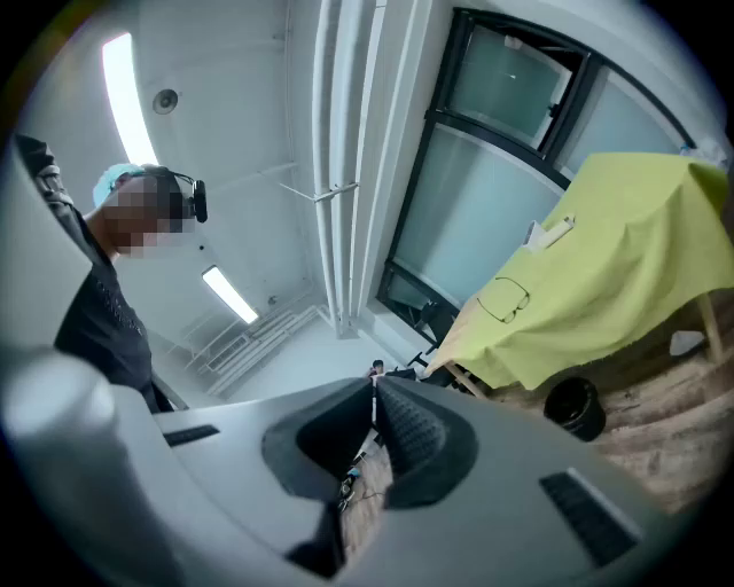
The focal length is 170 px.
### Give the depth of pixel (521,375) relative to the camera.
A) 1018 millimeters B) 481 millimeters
B

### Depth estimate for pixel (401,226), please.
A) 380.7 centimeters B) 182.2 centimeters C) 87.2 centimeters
B

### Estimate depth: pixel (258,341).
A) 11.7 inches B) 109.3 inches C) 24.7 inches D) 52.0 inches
B

